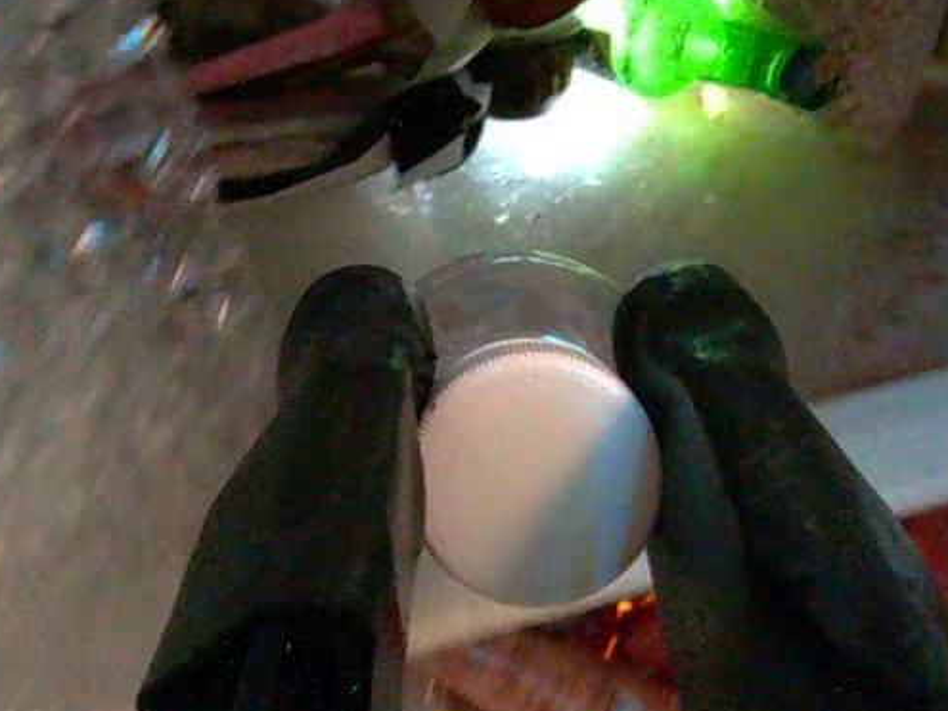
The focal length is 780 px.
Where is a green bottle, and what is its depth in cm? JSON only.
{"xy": [669, 31], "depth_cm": 38.9}
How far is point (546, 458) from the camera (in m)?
0.08
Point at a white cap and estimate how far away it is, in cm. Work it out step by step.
Location: (537, 439)
Edges: (532, 339), (550, 603)
Span in pixels = sqrt((550 - 532)^2 + (603 - 339)^2) = 265 px
Actual span: about 2.8 cm
Depth = focal length * actual span / span in pixels = 780 * 2.8 / 265 = 8.2 cm
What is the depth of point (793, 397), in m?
0.07
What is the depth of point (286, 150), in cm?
32.2
